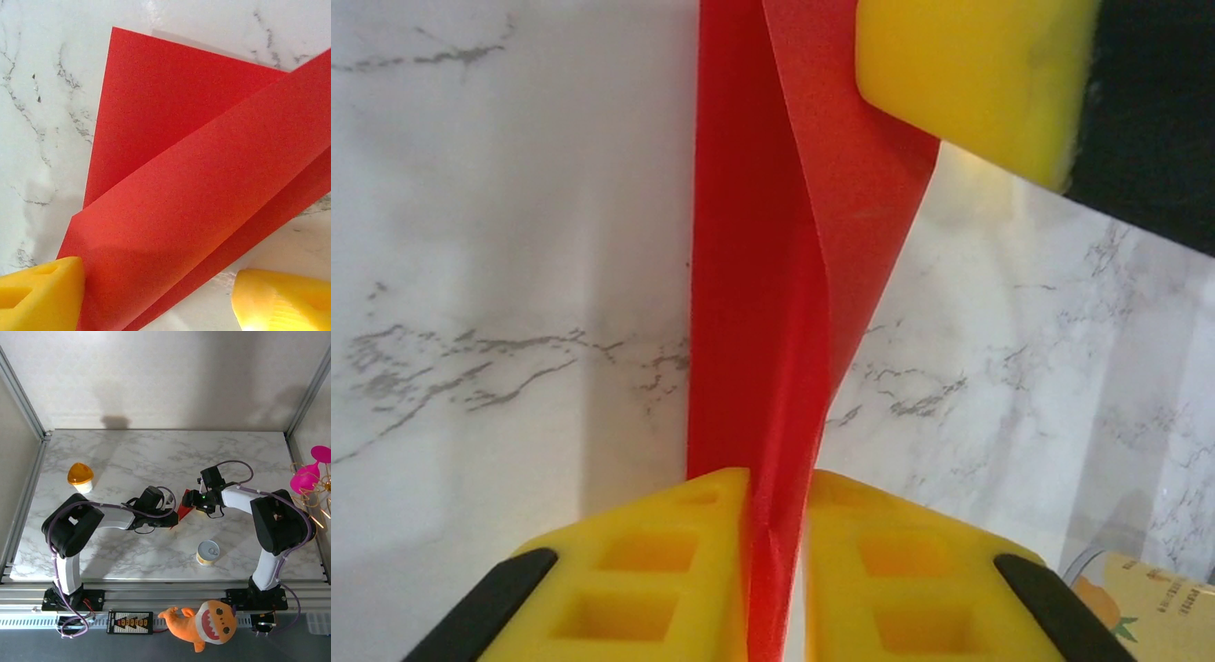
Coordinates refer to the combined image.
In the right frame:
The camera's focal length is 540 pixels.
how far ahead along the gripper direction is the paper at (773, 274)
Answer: about 19 mm
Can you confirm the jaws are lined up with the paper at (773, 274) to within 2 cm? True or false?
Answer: false
